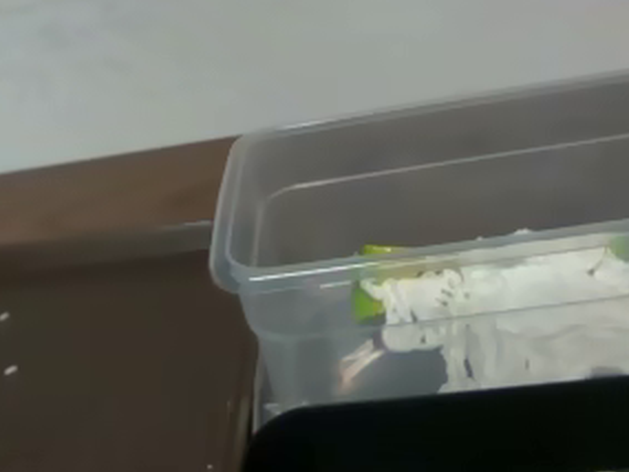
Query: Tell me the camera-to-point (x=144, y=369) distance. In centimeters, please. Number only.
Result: 37.6
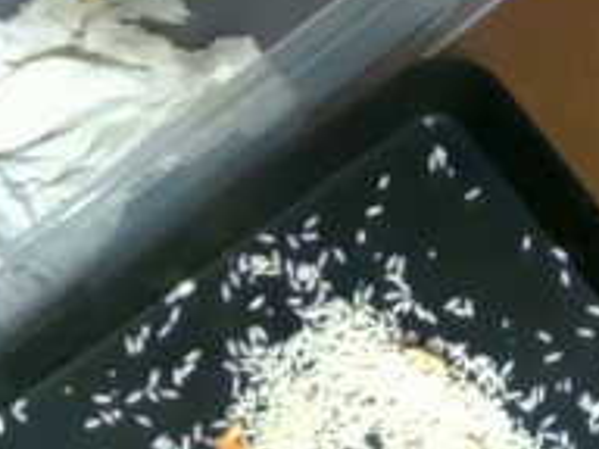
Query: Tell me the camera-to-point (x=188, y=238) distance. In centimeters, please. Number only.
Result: 39.2
